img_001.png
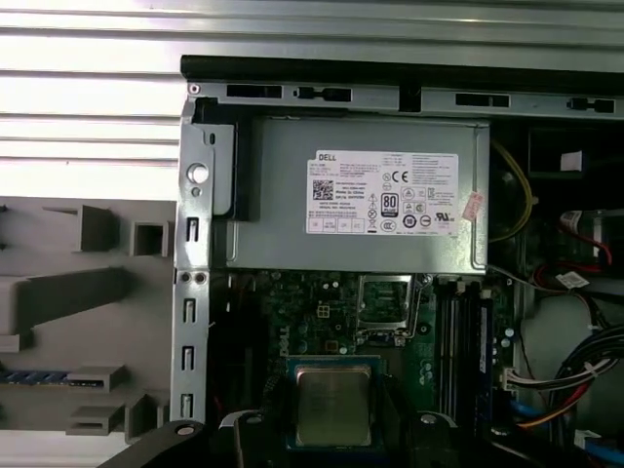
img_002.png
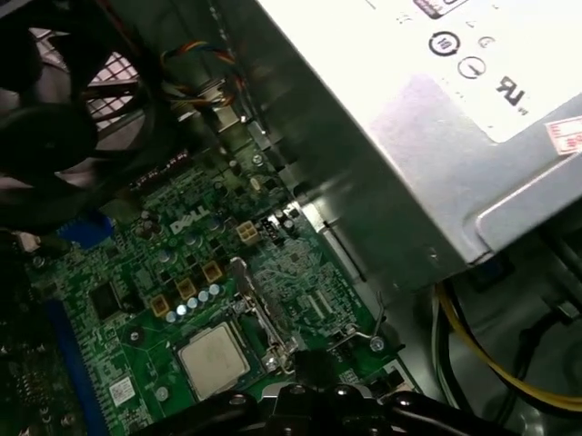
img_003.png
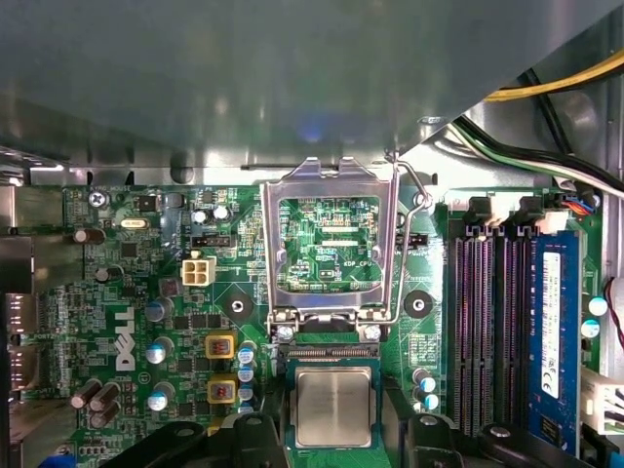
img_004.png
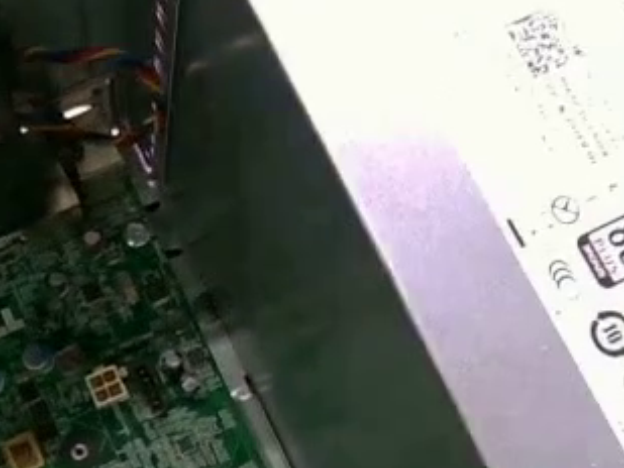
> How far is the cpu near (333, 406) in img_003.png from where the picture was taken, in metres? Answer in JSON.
{"estimate_m": 0.150}
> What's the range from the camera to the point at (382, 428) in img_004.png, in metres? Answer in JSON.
{"estimate_m": 0.146}
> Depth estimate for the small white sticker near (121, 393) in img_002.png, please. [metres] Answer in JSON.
{"estimate_m": 0.205}
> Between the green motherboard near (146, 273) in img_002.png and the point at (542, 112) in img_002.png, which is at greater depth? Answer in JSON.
{"estimate": "green motherboard near (146, 273) in img_002.png"}
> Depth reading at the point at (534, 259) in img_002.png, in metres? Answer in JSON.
{"estimate_m": 0.199}
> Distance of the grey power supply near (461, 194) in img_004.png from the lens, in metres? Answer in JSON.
{"estimate_m": 0.121}
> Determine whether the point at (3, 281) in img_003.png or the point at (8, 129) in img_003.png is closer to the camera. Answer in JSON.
{"estimate": "point at (8, 129) in img_003.png"}
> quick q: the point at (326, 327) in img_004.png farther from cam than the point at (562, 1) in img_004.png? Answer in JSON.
{"estimate": true}
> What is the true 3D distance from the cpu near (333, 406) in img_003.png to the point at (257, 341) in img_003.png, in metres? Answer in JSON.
{"estimate_m": 0.039}
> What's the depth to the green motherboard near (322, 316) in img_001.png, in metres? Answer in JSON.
{"estimate_m": 0.331}
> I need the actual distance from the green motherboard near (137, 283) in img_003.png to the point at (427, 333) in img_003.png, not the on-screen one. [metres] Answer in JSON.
{"estimate_m": 0.121}
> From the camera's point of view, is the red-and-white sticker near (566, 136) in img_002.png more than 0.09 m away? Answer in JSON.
{"estimate": false}
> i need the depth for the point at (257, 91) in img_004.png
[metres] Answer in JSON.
{"estimate_m": 0.136}
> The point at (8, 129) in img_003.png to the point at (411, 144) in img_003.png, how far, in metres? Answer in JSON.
{"estimate_m": 0.112}
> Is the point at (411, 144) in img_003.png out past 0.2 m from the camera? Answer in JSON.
{"estimate": false}
